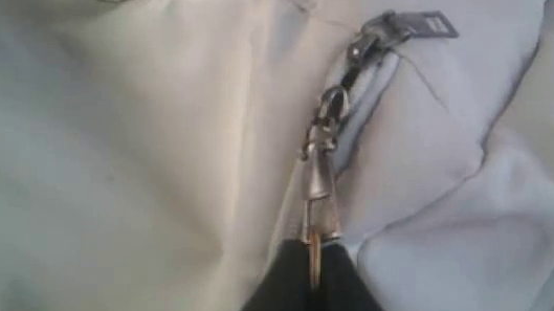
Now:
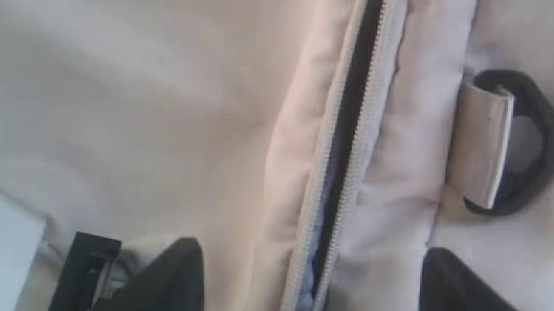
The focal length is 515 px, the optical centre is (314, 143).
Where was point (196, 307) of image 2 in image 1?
on the gripper
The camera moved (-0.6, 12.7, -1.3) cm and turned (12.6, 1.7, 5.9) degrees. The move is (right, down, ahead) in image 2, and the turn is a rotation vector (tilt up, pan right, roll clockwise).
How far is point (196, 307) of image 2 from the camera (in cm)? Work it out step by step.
Match in image 1: it moves with the camera, so can't triangulate
Depth by eye ~ 11.2 cm
